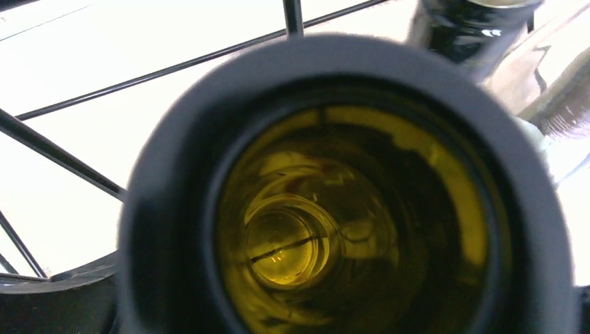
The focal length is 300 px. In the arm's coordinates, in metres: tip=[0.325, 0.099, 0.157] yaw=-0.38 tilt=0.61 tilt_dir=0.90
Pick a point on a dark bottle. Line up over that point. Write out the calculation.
Dark bottle: at (467, 29)
Going straight down, the gripper lands at: (260, 154)
Error right in the image ~ 0.040 m
Error up in the image ~ 0.077 m
Image right, in the arm's axes = (cos(yaw), sin(yaw)) = (cos(-0.38), sin(-0.38)) = (0.929, -0.371)
Image up, in the arm's axes = (-sin(yaw), cos(yaw)) = (0.371, 0.929)
Move = error right * image right + error up * image up = 0.040 * (0.929, -0.371) + 0.077 * (0.371, 0.929) = (0.066, 0.057) m
New position = tip + move = (0.325, 0.099) + (0.066, 0.057) = (0.391, 0.156) m
Distance to move = sqrt(0.066**2 + 0.057**2) = 0.087 m
Lined up before the move (within 0.02 m)? 0.087 >= 0.02, so no
